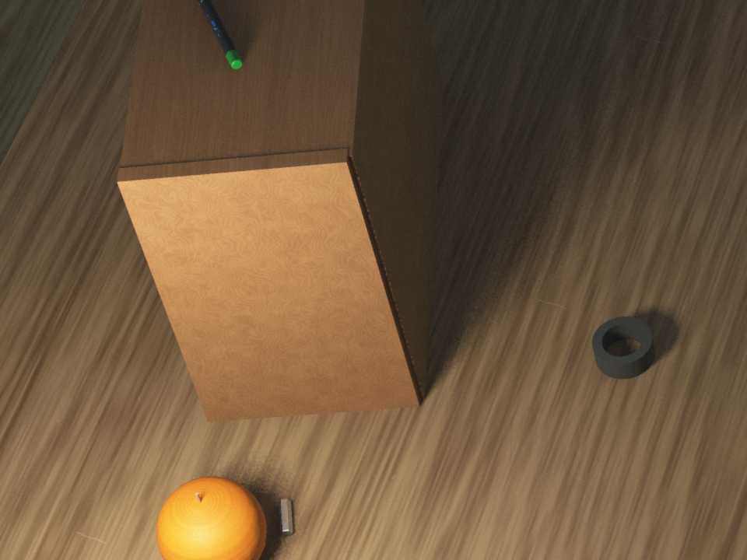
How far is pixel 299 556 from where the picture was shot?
2620 mm

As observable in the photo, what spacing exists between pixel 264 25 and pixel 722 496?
495 mm

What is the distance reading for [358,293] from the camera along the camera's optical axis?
8.482 ft

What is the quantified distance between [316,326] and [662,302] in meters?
0.288

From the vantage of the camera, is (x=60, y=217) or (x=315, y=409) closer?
(x=315, y=409)

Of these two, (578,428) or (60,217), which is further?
(60,217)

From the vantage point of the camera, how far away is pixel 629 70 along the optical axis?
2.876 metres

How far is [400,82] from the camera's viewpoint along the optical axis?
8.851 feet

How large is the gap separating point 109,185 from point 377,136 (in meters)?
0.398

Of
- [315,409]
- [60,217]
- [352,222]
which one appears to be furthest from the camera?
[60,217]

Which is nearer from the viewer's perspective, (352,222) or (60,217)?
(352,222)

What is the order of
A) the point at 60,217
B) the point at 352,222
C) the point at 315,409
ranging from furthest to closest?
the point at 60,217
the point at 315,409
the point at 352,222

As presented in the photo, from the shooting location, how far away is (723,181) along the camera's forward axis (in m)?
2.778

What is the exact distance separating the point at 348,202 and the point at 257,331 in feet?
0.565

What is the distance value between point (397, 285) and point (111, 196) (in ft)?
1.245

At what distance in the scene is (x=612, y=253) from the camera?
2.752 meters

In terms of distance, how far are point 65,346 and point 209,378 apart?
0.176 metres

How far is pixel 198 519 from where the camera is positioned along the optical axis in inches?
101.01

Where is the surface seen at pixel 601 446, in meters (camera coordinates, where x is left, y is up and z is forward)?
(-0.176, -0.128, 2.632)

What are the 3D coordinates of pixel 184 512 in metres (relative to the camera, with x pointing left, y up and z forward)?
(0.142, -0.174, 2.572)

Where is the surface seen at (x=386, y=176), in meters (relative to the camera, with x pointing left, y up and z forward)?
(-0.010, 0.079, 2.604)

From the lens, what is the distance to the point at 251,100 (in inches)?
99.52

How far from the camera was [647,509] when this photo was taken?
2585 mm
